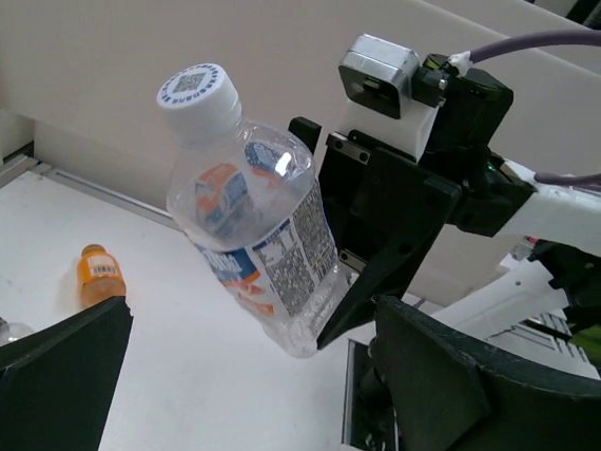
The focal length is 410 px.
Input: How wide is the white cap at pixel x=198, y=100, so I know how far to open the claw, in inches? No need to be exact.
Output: 1
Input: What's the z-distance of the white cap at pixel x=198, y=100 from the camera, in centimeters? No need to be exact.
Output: 15
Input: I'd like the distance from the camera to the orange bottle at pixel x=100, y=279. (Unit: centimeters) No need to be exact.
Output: 59
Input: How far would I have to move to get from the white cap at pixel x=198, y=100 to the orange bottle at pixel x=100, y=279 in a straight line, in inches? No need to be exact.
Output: 20
